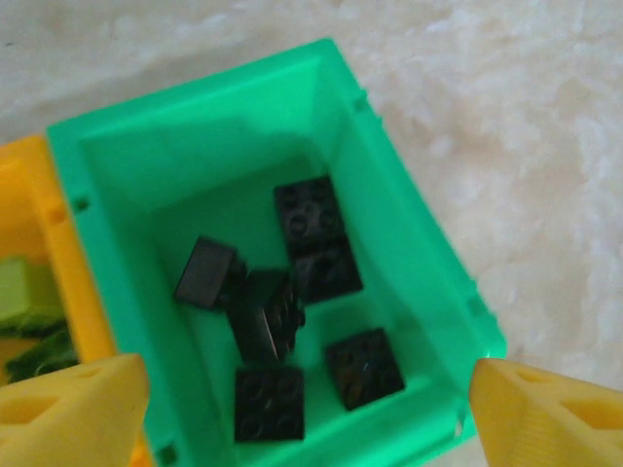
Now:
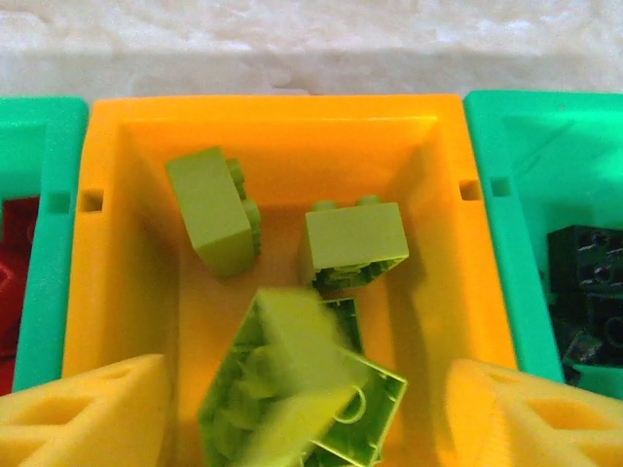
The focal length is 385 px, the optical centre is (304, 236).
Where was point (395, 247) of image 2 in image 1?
[22, 283]
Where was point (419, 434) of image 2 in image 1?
hidden
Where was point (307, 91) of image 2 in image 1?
hidden
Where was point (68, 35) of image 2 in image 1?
out of view
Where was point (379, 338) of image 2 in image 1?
hidden
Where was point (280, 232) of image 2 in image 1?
hidden
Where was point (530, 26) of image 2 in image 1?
[225, 17]
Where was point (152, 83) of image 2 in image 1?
out of view
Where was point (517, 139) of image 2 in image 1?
[132, 146]
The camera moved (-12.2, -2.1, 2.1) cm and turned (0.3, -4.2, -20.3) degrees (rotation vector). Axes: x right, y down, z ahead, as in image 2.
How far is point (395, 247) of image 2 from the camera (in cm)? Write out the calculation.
In image 1: (22, 283)
Lens distortion: small
With the camera's turn undone = (22, 283) rotated by (-0.3, 4.2, 20.3) degrees = (64, 192)
Shift in x = 64 − 395 = -331 px
Pixels from centre = 64 − 304 = -240 px
Depth = (focal length × move right − pixels from centre × move ahead) / shift = (385 × (-12.2) − (-240) × 2.1) / (-331) = (-4697 − (-504)) / (-331) = -4193 / (-331) = 12.7 cm
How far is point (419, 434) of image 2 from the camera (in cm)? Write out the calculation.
In image 1: hidden, so can't triangulate
Estimated depth ≈ 15.2 cm
